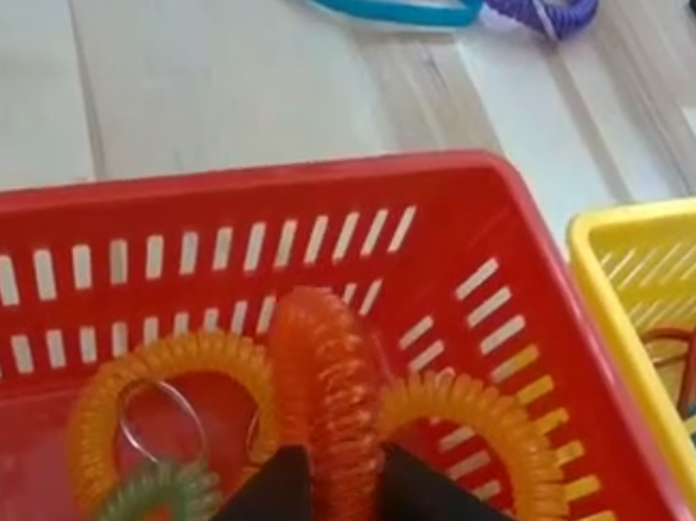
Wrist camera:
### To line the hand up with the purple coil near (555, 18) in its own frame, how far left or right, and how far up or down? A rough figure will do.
9 centimetres to the right; 9 centimetres up

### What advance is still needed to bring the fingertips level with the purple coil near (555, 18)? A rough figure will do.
19 centimetres

